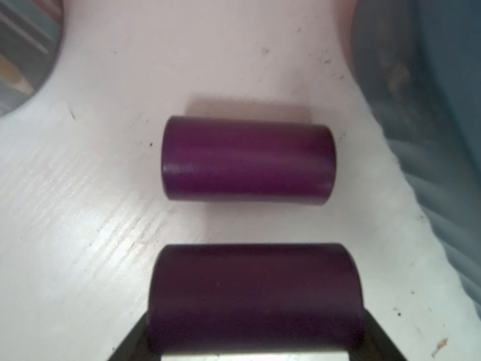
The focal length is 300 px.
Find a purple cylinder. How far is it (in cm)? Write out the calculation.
Pixel: (236, 298)
Edges: (149, 299), (362, 297)
Apparent size = √((362 − 149)² + (299 − 297)²) = 213 px
Actual size ≈ 6.0 cm
Distance = focal length × actual size / apparent size = 300 × 6.0 / 213 = 8.5 cm
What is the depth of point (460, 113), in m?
0.065
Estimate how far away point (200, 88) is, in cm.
12.3
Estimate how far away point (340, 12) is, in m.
0.125
